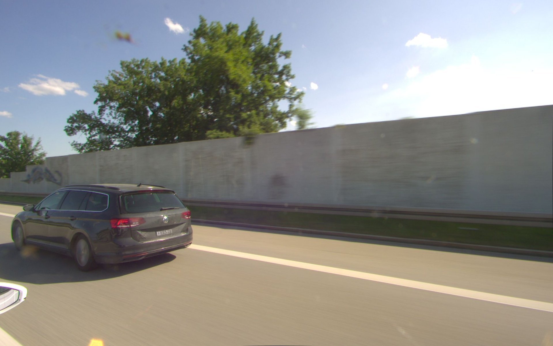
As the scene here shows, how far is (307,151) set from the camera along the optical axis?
10725 millimetres

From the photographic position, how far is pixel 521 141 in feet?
24.9

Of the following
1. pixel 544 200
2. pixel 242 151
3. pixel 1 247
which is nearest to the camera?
pixel 1 247

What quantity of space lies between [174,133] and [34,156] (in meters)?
16.8

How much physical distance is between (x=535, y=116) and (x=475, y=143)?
1409mm

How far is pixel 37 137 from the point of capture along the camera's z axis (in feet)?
112

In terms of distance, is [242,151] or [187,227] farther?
[242,151]

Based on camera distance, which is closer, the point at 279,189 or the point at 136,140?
the point at 279,189

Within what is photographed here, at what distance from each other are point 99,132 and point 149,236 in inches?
1787

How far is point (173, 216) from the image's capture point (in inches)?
150

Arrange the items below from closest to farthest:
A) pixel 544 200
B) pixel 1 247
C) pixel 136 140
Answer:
pixel 1 247, pixel 544 200, pixel 136 140

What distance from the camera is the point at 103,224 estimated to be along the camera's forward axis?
438 centimetres

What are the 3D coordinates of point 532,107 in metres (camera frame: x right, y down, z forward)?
(6.75, -1.79, 7.46)

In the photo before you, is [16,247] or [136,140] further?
[136,140]

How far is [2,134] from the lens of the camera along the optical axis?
33.2 meters

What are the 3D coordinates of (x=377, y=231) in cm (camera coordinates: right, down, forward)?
(262, 135, 739)

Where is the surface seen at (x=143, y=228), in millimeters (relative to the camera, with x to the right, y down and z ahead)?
(-1835, 666, 3906)

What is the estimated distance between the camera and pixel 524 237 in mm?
6154

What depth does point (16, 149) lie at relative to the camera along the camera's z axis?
33099 millimetres

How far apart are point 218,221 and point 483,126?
7959mm

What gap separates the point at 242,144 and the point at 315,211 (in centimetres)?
514

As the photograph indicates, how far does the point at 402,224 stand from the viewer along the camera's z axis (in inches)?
307

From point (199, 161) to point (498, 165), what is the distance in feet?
37.6
